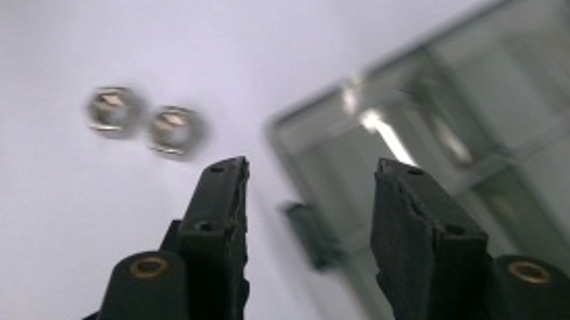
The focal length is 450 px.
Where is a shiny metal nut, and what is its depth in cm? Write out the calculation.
Location: (115, 102)
Edges: (88, 113), (138, 113)
Span in the image = 138 - 88 = 50 px
Real span ≈ 2.2 cm
Depth = focal length × real span / span in the image = 450 × 2.2 / 50 = 19.8 cm
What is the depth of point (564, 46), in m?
0.20
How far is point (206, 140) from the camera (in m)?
0.20
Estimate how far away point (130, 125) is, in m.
0.20
